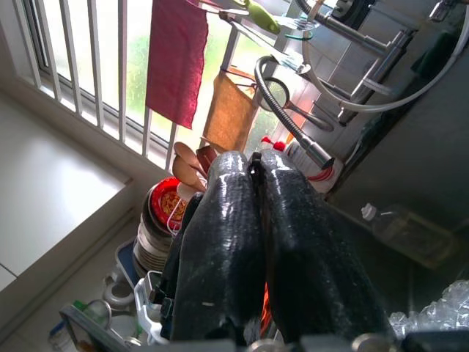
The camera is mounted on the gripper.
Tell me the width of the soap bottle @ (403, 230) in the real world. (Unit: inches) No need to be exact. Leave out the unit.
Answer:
3
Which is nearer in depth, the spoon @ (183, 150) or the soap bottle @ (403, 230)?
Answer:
soap bottle
